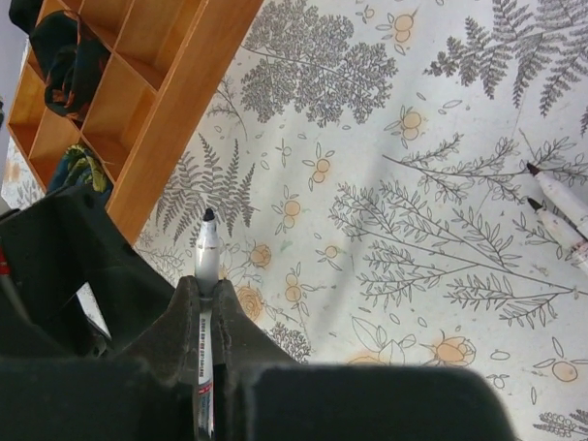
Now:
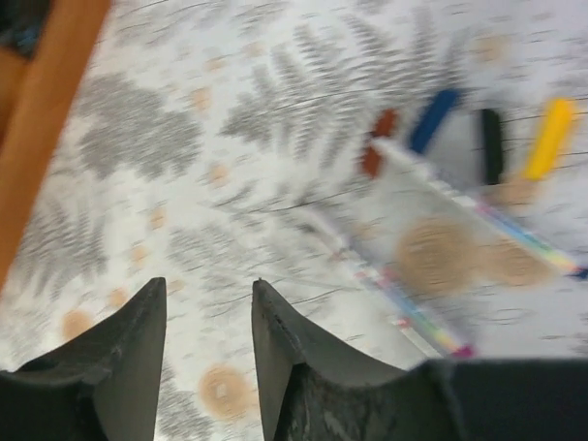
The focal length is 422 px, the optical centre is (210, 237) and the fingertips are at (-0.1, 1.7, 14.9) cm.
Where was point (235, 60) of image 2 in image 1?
out of view
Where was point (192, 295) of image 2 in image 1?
[349, 266]
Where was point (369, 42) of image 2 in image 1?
out of view
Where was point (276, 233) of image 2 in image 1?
[485, 204]
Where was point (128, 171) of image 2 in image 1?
[296, 113]
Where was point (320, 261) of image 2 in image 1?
[546, 249]
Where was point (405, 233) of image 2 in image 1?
out of view
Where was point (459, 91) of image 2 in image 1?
out of view
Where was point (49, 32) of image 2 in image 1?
out of view
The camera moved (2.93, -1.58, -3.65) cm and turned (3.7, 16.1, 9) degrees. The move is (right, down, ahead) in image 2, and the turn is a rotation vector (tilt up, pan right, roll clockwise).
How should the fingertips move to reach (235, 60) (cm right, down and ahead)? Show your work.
Same point in image 1: out of view, so can't triangulate
Estimated depth ≈ 30.1 cm
Right of the camera = (x - centre x) * depth / focal length = (235 - 210) * 30.1 / 422 = 1.8 cm
Down from the camera = (y - centre y) * depth / focal length = (60 - 237) * 30.1 / 422 = -12.6 cm
From the fingertips = (right, down, depth) - fingertips = (1.8, -12.6, 30.1) - (-0.1, 1.7, 14.9) = (1.9, -14.3, 15.2) cm
Between the fingers? no
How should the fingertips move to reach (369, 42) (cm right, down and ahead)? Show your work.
Same point in image 1: out of view, so can't triangulate
Estimated depth ≈ 26.1 cm
Right of the camera ≈ 9.9 cm
Down from the camera ≈ -12.2 cm
From the fingertips = (right, down, depth) - fingertips = (9.9, -12.2, 26.1) - (-0.1, 1.7, 14.9) = (10.0, -13.9, 11.2) cm
Between the fingers? no
